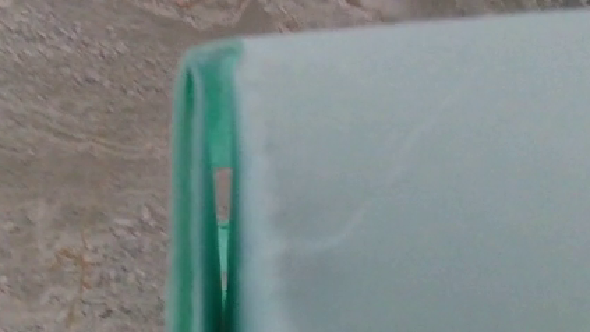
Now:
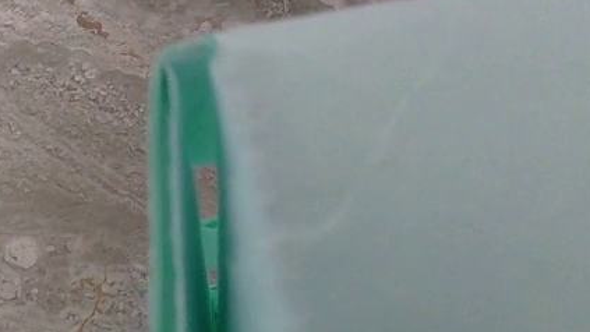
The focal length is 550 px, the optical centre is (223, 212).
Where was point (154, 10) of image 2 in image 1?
out of view
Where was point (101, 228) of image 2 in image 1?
[64, 186]
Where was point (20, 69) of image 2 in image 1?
out of view
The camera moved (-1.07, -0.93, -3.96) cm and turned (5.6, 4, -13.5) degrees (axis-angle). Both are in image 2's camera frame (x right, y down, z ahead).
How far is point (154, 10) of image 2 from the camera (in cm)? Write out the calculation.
Match in image 1: out of view, so can't triangulate
Depth by eye ≈ 20.0 cm
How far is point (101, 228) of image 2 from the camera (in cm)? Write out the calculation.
Match in image 1: (64, 186)
Lens distortion: small
With the camera's turn undone = (64, 186) rotated by (-5.6, -4, 13.5) degrees = (27, 198)
Disparity in x = 27 - 101 = -74 px
Pixels from centre = 27 - 223 = -196 px
Depth = (focal length * move right - pixels from centre * move ahead) / disparity = (550 * (-1.07) - (-196) * (-3.96)) / (-74) = (-588.5 - 776.16) / (-74) = -1364.66 / (-74) = 18.4 cm
